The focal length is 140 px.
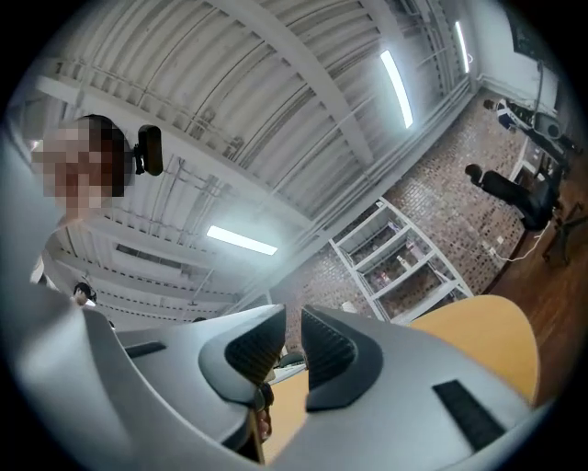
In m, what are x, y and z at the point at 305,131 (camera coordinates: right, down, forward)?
(0.138, -1.281, 1.491)

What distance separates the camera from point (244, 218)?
81.79 inches

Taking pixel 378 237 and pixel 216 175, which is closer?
pixel 216 175

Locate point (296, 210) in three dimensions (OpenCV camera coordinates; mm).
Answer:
(28, -342, 2000)

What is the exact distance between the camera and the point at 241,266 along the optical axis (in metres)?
2.754

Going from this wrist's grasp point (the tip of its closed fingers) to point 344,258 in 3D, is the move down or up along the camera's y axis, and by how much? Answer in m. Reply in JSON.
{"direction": "down", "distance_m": 0.256}

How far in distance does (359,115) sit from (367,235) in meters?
1.706

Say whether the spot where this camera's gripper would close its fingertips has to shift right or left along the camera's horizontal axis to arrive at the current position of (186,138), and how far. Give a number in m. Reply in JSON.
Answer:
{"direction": "left", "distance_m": 1.050}

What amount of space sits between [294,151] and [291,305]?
2464 mm

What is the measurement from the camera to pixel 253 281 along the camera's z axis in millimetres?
2992

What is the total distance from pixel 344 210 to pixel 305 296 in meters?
1.620

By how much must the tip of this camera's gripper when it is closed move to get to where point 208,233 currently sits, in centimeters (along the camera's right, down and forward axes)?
(-101.0, -5.7, 136.4)

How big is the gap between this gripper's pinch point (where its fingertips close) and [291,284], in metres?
2.566

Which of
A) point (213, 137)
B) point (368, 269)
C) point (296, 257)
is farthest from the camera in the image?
point (296, 257)

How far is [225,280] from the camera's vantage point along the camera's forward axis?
2964 mm

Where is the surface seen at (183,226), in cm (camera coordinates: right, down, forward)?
(-170.9, -10.4, 178.4)

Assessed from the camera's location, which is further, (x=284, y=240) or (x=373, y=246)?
(x=284, y=240)

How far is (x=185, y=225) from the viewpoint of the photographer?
1.788 meters

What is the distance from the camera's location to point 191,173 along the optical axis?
137.4 centimetres

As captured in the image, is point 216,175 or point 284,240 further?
point 284,240

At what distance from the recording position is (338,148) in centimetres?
176.3

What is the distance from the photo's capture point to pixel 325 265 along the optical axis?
87.51 inches

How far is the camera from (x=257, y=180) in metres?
1.641

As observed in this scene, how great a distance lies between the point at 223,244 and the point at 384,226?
261.0 centimetres

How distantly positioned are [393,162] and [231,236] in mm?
2714

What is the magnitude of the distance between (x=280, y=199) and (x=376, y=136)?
1844 millimetres

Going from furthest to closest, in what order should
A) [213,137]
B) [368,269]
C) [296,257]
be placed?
[296,257] > [368,269] > [213,137]
